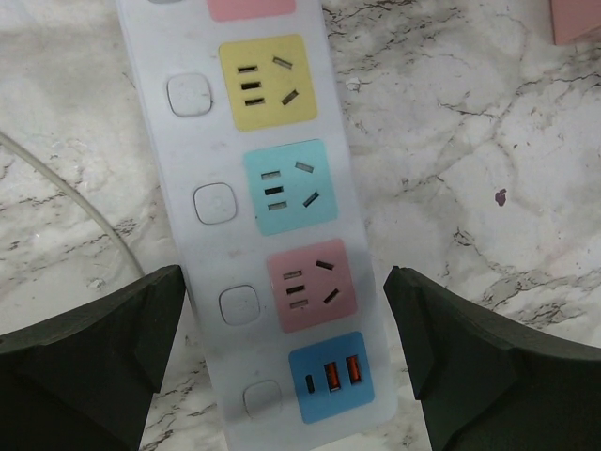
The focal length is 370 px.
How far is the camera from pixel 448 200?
0.660 feet

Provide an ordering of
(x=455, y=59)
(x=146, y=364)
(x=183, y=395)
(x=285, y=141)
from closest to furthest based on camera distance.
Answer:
1. (x=146, y=364)
2. (x=285, y=141)
3. (x=183, y=395)
4. (x=455, y=59)

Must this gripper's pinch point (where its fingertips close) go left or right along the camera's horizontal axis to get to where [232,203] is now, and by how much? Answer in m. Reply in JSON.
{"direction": "left", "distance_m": 0.021}

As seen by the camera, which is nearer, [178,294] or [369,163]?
[178,294]

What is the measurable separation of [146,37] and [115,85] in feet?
0.119

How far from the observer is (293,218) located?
0.151 metres

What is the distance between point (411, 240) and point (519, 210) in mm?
71

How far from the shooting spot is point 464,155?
0.661ft

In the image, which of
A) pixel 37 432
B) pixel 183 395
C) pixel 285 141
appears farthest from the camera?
pixel 183 395

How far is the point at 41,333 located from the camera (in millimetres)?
81

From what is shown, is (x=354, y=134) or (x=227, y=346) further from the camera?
(x=354, y=134)

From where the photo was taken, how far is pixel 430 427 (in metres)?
0.111

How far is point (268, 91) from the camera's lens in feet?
0.476

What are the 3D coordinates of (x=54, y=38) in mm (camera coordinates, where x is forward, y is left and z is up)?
(153, 105, 80)

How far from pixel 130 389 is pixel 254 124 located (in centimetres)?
10.1

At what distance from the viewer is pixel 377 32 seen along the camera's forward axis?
18.5cm

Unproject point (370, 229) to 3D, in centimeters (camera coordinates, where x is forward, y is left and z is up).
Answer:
(19.2, -3.5, 0.0)

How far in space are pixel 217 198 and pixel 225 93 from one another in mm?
41

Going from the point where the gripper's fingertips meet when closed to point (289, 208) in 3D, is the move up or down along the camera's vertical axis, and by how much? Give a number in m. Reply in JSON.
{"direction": "up", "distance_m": 0.028}

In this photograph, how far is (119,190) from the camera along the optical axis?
0.163 metres

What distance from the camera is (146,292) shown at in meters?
0.118

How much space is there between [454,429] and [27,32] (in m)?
0.211

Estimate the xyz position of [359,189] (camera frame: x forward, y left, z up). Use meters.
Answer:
(0.189, -0.028, 0.021)

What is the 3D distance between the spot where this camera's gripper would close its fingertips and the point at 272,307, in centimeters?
1.4

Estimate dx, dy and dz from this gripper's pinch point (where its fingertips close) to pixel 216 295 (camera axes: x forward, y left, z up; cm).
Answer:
(-0.3, 2.8, -0.7)

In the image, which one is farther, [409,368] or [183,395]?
[183,395]
